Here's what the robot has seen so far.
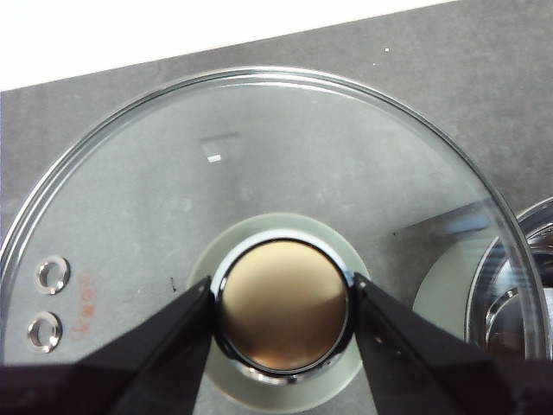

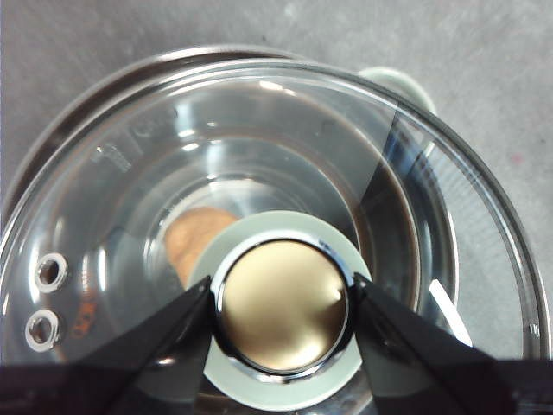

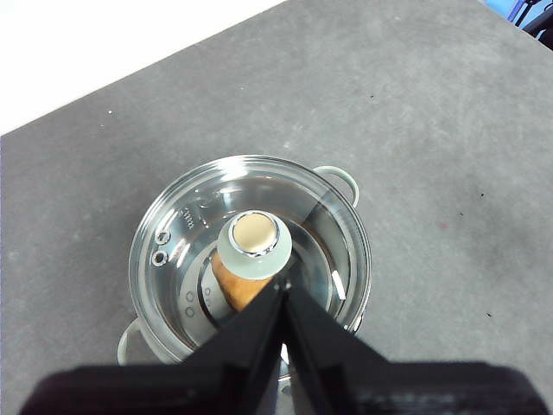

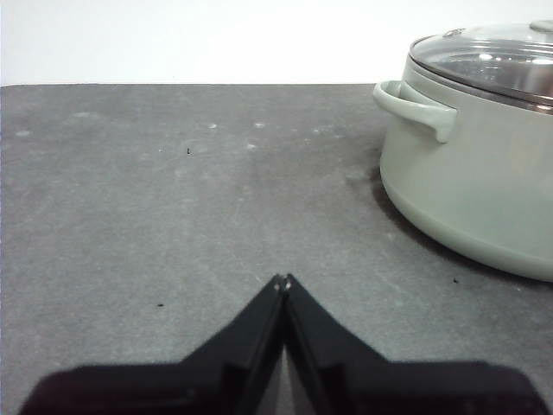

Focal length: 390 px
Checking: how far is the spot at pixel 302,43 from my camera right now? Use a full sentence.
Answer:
From the viewpoint of this photo, the spot at pixel 302,43 is 70.4 cm away.
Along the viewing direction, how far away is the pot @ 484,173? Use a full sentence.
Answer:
The pot @ 484,173 has a depth from the camera of 26.7 cm.
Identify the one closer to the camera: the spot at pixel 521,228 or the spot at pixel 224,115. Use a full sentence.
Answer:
In the depth comparison of the spot at pixel 521,228 and the spot at pixel 224,115, the closer one is the spot at pixel 521,228.
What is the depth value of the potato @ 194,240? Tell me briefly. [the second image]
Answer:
The potato @ 194,240 lies at roughly 24.5 cm from the camera.
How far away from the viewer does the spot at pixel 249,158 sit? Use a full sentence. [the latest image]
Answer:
The range from the camera to the spot at pixel 249,158 is 46.8 cm.
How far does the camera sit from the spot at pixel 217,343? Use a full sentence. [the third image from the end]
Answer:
The distance from the camera to the spot at pixel 217,343 is 11.5 cm.
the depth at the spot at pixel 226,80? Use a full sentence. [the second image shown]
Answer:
Measured from the camera, the spot at pixel 226,80 is 19.3 cm away.
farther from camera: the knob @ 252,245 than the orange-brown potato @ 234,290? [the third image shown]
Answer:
No
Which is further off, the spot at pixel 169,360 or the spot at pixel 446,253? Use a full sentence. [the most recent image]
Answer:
Of the spot at pixel 169,360 and the spot at pixel 446,253, the more remote from the camera is the spot at pixel 446,253.
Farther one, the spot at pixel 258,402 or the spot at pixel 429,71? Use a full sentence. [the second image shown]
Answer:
From the camera's viewpoint, the farther of the spot at pixel 258,402 and the spot at pixel 429,71 is the spot at pixel 429,71.
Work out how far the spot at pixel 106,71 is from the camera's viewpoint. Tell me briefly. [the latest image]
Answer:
The spot at pixel 106,71 sits 68.5 cm from the camera.
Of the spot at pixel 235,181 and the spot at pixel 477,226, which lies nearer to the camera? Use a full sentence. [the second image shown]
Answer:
Comparing the spot at pixel 235,181 with the spot at pixel 477,226, the nearer to the camera is the spot at pixel 235,181.
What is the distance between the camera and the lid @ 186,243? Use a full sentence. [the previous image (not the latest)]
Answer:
The lid @ 186,243 has a depth from the camera of 45.6 cm.
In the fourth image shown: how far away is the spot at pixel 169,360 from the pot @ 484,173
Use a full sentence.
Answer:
The actual distance between the pot @ 484,173 and the spot at pixel 169,360 is close to 23.7 cm.
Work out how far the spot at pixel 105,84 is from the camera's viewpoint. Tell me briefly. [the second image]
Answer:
The spot at pixel 105,84 sits 18.6 cm from the camera.
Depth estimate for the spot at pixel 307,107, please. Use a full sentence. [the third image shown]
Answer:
Seen from the camera, the spot at pixel 307,107 lies at a depth of 67.4 cm.
